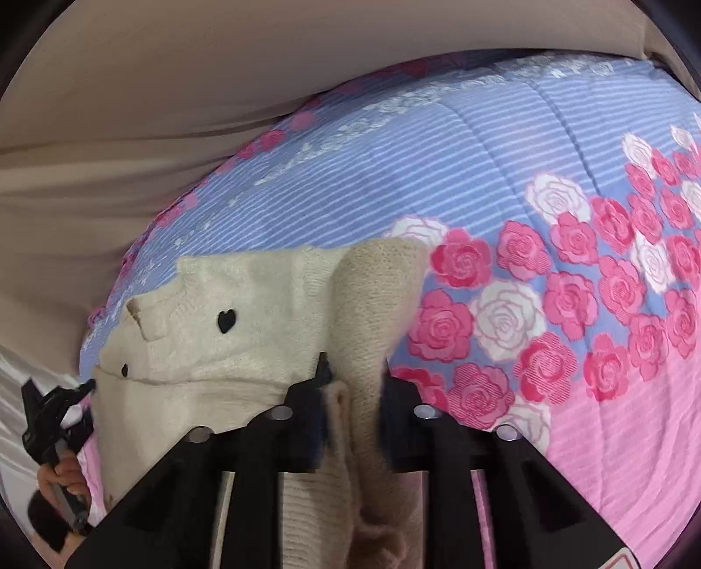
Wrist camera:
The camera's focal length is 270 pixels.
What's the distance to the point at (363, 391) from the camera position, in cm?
9.6
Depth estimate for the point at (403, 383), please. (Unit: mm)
93
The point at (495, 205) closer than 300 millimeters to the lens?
yep
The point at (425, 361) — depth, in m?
0.126
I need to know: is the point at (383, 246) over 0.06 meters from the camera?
yep
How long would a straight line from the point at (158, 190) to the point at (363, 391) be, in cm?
42.6
